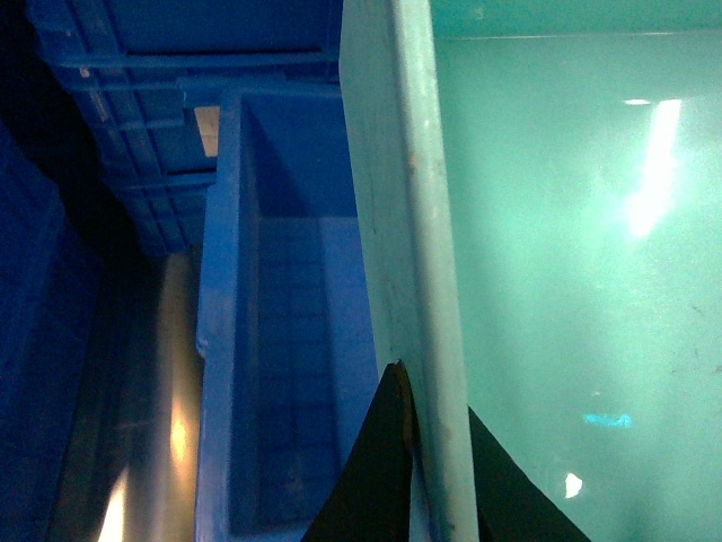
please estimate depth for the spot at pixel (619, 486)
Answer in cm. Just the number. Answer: 15.8
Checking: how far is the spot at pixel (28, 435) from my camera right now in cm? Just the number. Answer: 47.2
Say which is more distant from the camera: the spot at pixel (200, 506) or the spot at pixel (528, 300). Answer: spot at pixel (200, 506)
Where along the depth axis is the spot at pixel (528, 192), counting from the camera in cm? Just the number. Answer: 16.5
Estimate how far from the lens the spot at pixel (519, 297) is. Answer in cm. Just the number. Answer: 16.1
